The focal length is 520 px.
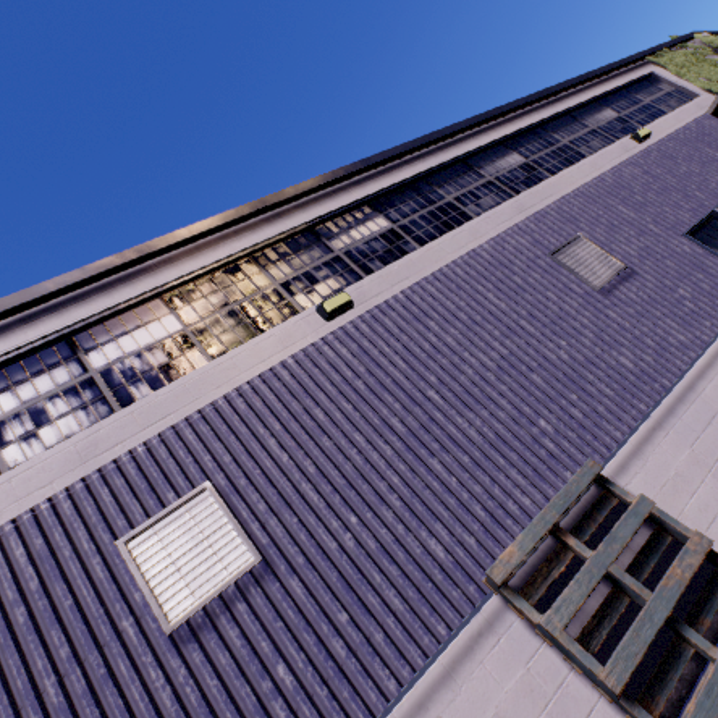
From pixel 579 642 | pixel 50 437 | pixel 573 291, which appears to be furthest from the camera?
pixel 573 291

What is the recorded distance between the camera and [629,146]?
438 inches

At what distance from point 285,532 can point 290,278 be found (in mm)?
3723

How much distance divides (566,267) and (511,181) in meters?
2.57

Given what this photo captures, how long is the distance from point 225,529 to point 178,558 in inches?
19.2

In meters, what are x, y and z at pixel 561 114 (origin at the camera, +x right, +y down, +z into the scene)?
(4.79, -5.80, 11.76)

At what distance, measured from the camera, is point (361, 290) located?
7517 millimetres

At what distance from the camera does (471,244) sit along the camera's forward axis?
27.7 feet

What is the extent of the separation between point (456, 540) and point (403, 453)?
1077 millimetres

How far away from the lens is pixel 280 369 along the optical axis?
21.5 feet

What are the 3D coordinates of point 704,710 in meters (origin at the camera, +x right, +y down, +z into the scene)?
(2.76, 2.79, 4.42)

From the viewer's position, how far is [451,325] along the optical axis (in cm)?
735

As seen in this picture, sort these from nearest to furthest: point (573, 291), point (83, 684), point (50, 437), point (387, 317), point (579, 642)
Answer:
1. point (83, 684)
2. point (579, 642)
3. point (50, 437)
4. point (387, 317)
5. point (573, 291)

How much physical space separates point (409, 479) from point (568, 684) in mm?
2297

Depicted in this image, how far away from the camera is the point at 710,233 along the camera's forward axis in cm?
980

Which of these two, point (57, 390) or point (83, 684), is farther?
point (57, 390)

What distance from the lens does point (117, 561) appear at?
5062mm

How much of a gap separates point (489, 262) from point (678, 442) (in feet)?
11.8

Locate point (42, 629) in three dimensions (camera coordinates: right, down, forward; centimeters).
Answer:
(-274, 232, 469)

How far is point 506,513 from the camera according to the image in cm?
586

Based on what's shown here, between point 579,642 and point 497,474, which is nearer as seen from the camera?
point 579,642

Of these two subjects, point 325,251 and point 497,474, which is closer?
point 497,474

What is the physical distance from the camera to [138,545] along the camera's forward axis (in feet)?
16.9
